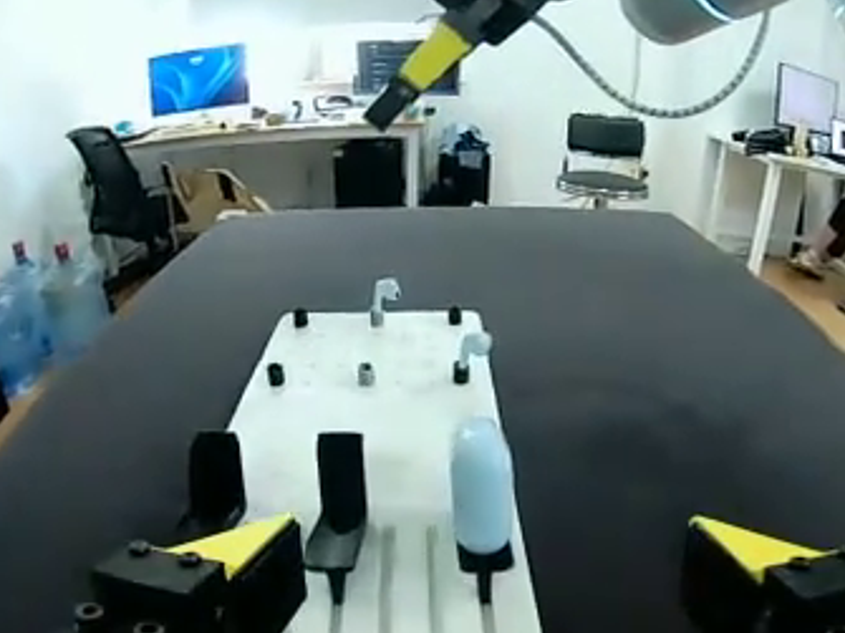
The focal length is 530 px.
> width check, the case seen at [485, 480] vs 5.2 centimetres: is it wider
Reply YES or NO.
NO.
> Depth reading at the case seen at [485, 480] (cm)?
18.3 centimetres.
